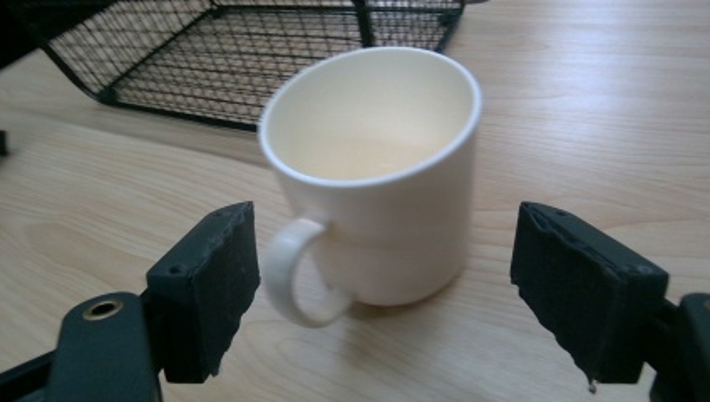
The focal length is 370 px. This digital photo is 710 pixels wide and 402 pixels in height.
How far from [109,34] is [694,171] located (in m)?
0.637

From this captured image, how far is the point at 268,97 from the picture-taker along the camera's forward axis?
315 mm

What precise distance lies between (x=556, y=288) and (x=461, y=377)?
0.091 meters

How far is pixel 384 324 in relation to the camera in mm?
172

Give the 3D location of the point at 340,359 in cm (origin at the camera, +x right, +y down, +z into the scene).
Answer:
(-0.6, 7.2, 16.5)

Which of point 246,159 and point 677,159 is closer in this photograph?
point 677,159

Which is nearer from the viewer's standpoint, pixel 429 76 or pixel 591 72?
pixel 429 76

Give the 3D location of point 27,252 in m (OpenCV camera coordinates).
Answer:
(-0.225, 0.035, 0.249)

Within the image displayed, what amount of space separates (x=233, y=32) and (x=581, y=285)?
0.446m

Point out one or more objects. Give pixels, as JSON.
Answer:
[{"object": "cream mug", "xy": [377, 168]}]

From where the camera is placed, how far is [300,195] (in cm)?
13.1

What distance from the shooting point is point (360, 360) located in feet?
0.535

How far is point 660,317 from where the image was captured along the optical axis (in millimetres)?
64

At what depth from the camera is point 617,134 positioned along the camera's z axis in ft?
0.726

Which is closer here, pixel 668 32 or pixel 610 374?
pixel 610 374

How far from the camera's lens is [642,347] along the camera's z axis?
0.066 meters

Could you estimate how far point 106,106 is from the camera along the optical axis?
362 mm

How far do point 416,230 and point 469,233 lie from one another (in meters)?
0.056
